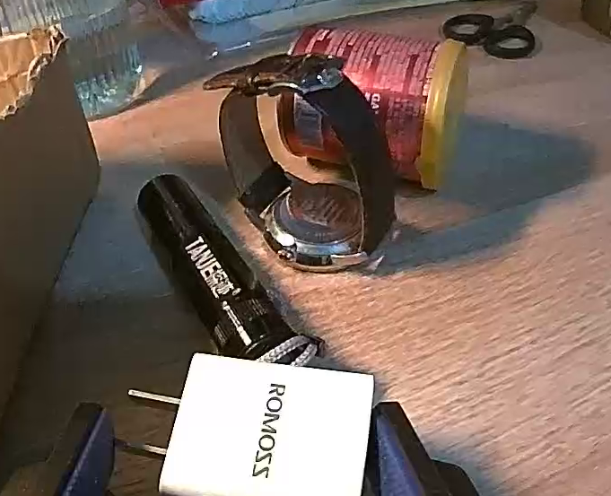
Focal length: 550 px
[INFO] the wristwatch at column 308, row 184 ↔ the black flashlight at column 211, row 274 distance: 6.0 centimeters.
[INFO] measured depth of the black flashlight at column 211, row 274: 15.8 centimeters.
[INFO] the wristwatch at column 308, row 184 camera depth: 20.2 centimeters.
